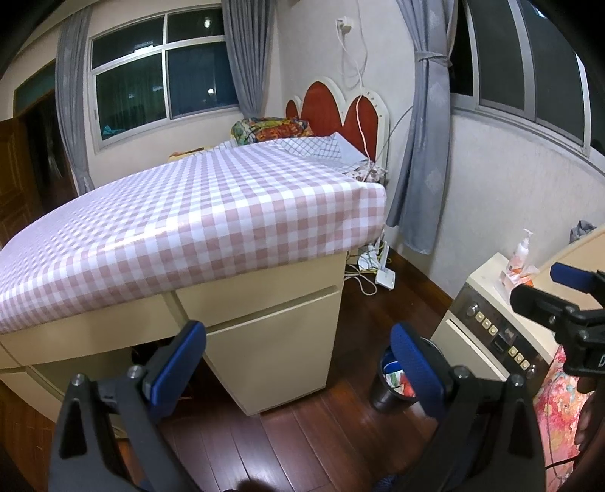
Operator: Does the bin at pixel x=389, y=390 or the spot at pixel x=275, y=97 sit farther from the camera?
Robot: spot at pixel x=275, y=97
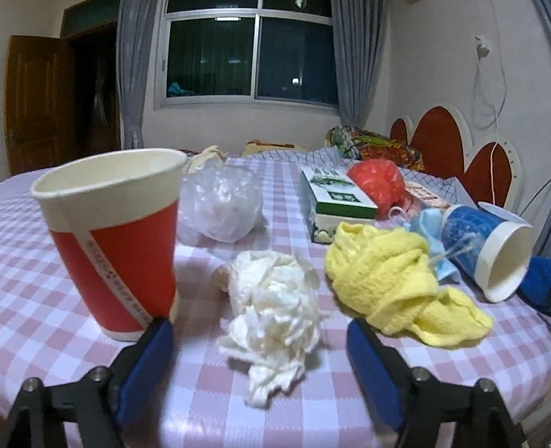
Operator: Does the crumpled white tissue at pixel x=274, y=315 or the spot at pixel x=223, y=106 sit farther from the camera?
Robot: spot at pixel x=223, y=106
